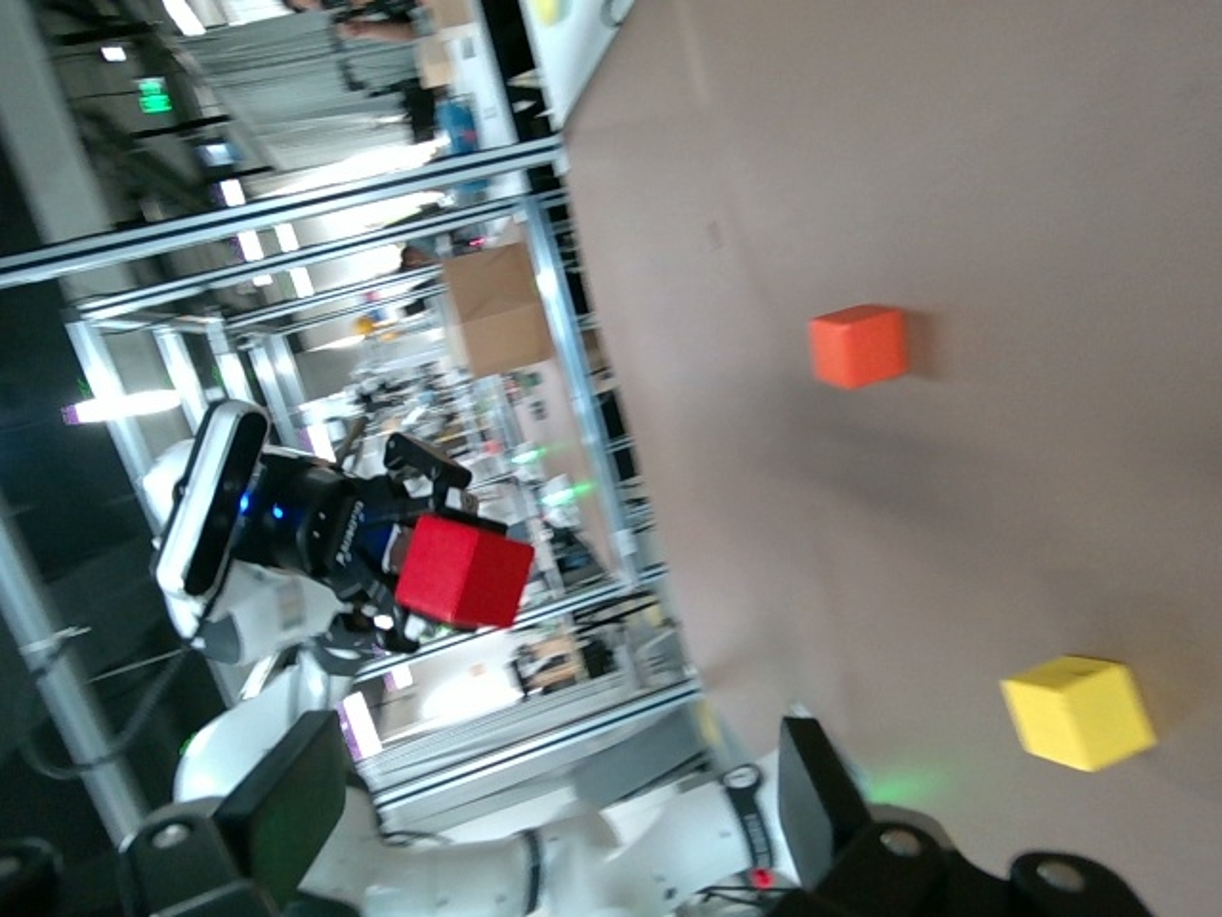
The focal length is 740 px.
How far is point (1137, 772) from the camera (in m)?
0.45
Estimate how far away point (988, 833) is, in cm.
64.0
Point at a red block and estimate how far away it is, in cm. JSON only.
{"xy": [464, 574], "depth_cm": 36.6}
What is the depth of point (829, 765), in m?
0.13
